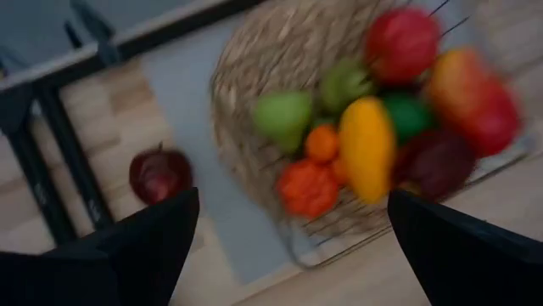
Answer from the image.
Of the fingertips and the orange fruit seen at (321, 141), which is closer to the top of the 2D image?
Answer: The orange fruit seen at (321, 141) is closer to the top edge than the fingertips.
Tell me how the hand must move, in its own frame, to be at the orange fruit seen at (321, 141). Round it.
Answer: Go 5 cm to the right, 4 cm down and 22 cm forward.
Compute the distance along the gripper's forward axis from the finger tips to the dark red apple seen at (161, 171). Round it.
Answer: 20 cm more.
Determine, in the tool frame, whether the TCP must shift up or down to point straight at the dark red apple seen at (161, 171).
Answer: The gripper should go down.
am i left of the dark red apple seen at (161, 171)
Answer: No.
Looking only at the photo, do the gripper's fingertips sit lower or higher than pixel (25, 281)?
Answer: In the photo, the gripper's fingertips appear higher than pixel (25, 281).
